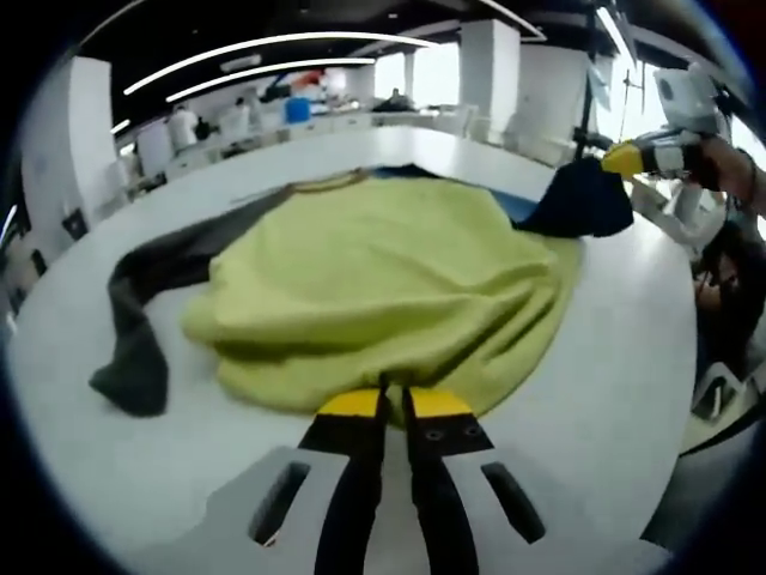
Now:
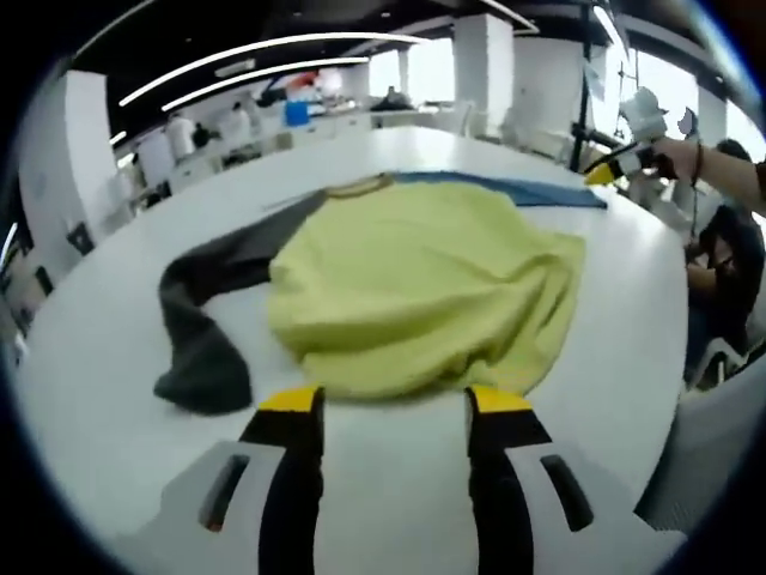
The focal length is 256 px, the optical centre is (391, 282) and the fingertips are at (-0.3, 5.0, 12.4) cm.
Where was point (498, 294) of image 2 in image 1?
[464, 303]
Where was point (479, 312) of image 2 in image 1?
[436, 322]
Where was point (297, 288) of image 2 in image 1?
[227, 288]
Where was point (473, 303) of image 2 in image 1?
[429, 313]
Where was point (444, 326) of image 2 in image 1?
[390, 336]
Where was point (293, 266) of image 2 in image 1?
[230, 264]
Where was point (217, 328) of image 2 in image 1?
[147, 326]
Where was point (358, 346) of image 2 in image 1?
[283, 354]
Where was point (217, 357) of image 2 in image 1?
[140, 356]
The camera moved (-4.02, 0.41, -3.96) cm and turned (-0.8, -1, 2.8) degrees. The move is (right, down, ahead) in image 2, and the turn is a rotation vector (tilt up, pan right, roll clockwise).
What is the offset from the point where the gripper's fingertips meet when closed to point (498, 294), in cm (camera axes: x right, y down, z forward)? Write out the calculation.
Match in image 1: (464, 303)
Lens distortion: too large to triangulate
Depth ≈ 17.8 cm
Right of the camera ≈ 7.9 cm
Down from the camera ≈ 0.9 cm
From the fingertips = (right, down, depth) - fingertips = (7.9, 0.9, 17.8) - (-0.3, 5.0, 12.4) = (8.2, -4.1, 5.4) cm
Between the fingers? no
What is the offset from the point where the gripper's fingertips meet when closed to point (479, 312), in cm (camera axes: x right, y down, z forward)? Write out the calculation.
Match in image 1: (436, 322)
Lens distortion: too large to triangulate
Depth ≈ 17.4 cm
Right of the camera ≈ 6.2 cm
Down from the camera ≈ 2.1 cm
From the fingertips = (right, down, depth) - fingertips = (6.2, 2.1, 17.4) - (-0.3, 5.0, 12.4) = (6.5, -2.9, 5.0) cm
Between the fingers? no
